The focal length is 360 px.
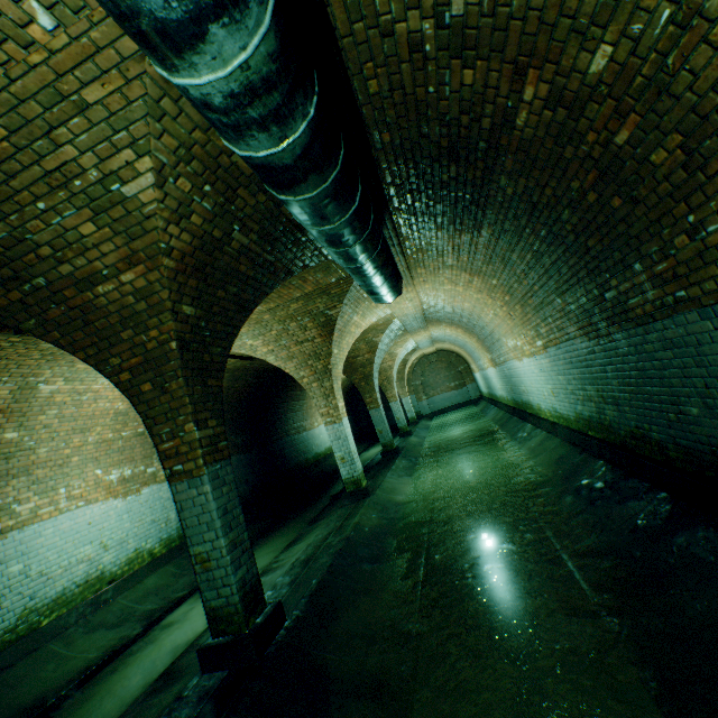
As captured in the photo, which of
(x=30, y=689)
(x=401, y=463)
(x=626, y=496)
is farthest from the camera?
(x=401, y=463)

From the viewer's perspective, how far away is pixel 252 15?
1.39m

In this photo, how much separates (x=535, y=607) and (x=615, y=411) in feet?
9.20

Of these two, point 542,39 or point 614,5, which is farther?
point 542,39

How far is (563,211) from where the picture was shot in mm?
3672

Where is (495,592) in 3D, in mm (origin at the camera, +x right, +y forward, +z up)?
(1519, 4000, -2606)

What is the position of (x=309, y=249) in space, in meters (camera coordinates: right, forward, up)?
(-0.70, 5.05, 1.54)

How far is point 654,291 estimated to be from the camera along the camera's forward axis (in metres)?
3.13

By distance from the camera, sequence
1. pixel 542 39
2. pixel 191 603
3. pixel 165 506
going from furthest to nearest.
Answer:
pixel 165 506, pixel 191 603, pixel 542 39

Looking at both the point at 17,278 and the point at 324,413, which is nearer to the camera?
the point at 17,278

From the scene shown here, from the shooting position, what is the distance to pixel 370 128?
11.1 ft

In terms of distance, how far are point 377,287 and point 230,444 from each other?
31.6ft

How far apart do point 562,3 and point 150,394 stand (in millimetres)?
4456

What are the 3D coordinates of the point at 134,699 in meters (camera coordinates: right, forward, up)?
(-2.71, 4.32, -4.10)

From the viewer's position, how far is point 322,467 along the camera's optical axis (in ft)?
59.4

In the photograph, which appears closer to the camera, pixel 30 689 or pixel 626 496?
pixel 626 496

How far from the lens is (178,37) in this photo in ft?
4.35

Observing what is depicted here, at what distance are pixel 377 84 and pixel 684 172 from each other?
227 cm

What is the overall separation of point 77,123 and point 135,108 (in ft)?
1.30

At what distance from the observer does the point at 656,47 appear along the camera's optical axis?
194cm

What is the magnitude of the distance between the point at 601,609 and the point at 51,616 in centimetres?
832

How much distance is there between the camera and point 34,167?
2547 mm

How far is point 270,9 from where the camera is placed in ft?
4.75
